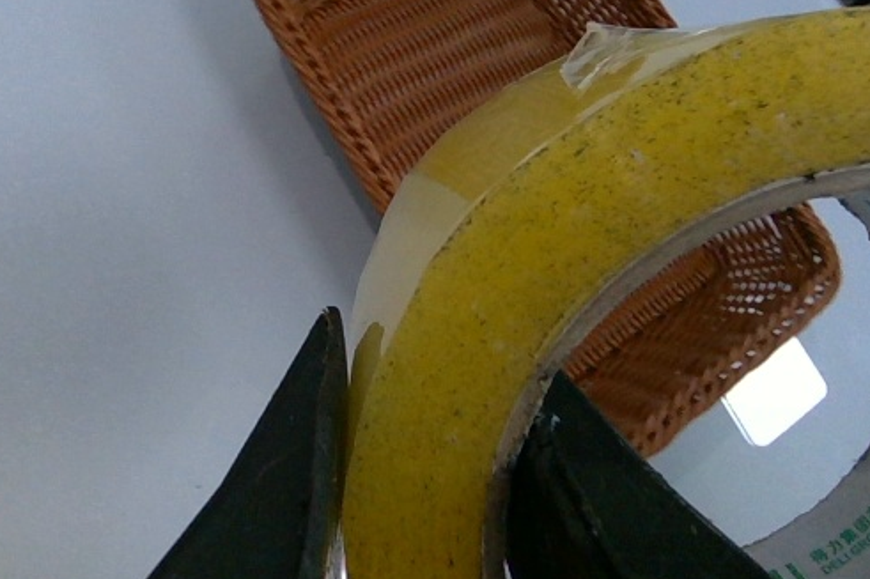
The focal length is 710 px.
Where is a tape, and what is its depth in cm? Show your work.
Pixel: (566, 190)
Opposite edges: (344, 499), (820, 13)
Size in pixels = sqrt((820 - 344)^2 + (499 - 13)^2) = 680 px
Actual size ≈ 6.9 cm
Distance = focal length * actual size / size in pixels = 710 * 6.9 / 680 = 7.2 cm
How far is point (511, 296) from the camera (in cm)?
7.1
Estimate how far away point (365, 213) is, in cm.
42.0
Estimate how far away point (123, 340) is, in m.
0.36
